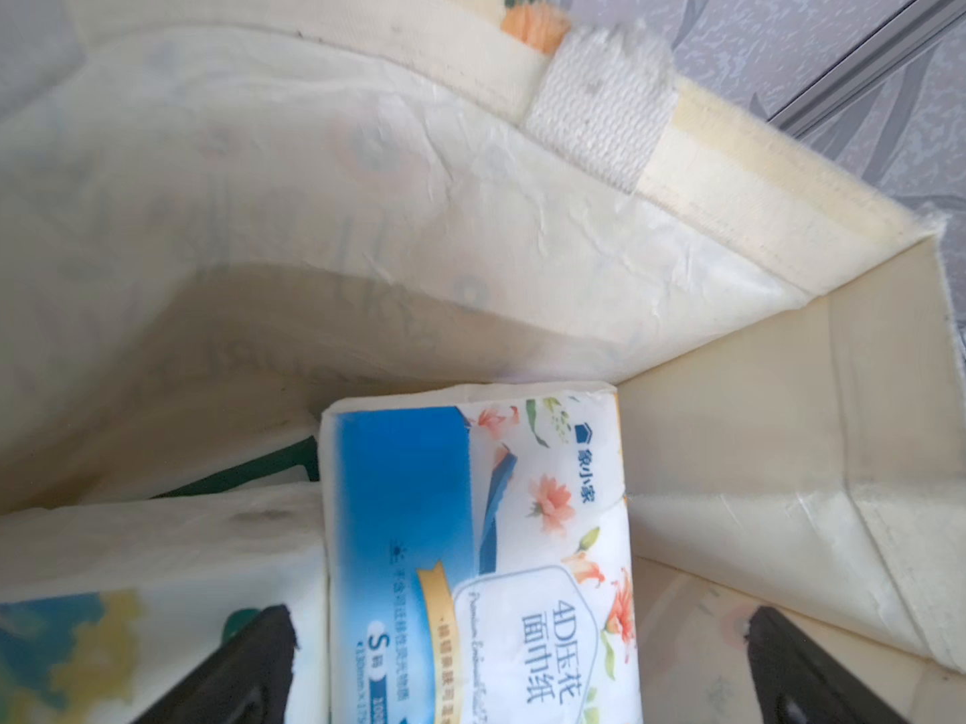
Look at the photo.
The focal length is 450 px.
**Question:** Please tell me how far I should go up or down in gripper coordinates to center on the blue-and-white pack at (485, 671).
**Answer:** 3.3 centimetres down.

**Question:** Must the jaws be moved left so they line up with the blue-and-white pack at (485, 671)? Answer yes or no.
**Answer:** Yes.

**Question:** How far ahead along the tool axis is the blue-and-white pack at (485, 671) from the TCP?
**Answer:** 1.3 centimetres.

